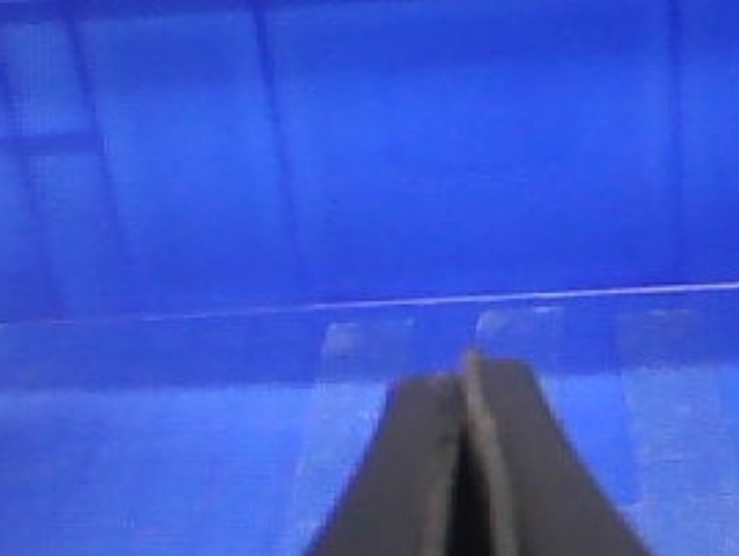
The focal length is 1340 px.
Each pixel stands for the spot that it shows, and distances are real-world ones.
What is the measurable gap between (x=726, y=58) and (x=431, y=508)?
379 millimetres

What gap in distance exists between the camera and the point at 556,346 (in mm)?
476

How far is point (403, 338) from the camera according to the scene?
48.9 centimetres

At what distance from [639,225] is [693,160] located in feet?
0.105

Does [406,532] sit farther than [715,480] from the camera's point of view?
No

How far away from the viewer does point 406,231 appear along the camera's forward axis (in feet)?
1.607

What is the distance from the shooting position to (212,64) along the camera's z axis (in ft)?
1.509

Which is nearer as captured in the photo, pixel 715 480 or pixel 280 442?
pixel 715 480

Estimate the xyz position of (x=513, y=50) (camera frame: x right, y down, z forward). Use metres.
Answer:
(0.048, -0.076, 0.447)

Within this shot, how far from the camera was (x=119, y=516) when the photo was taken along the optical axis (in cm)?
43.2

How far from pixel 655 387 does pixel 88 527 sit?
185 millimetres

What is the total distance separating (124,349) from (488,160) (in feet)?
0.493

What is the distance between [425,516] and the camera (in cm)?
9.0

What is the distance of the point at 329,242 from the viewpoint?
0.495m

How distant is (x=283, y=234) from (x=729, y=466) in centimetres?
17.6

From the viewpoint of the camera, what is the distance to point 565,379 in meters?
0.461

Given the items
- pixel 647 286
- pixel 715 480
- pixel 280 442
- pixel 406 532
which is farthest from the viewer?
pixel 647 286

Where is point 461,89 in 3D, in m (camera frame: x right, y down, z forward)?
(0.031, -0.064, 0.456)

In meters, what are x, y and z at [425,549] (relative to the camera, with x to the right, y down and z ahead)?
(0.004, 0.017, 0.087)

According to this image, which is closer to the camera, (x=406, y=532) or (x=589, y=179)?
(x=406, y=532)

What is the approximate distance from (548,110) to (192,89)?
12.3cm

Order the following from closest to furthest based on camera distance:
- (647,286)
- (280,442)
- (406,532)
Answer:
(406,532), (280,442), (647,286)

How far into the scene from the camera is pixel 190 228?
0.497 metres
